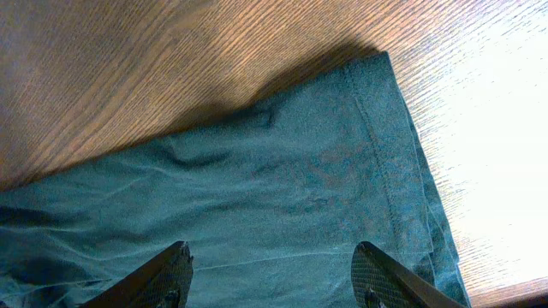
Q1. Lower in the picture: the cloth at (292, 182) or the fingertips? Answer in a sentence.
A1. The fingertips are lower in the picture.

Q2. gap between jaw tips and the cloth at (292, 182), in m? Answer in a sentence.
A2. It measures 0.122 m.

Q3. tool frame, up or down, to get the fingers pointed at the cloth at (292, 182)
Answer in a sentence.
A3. Shift down.

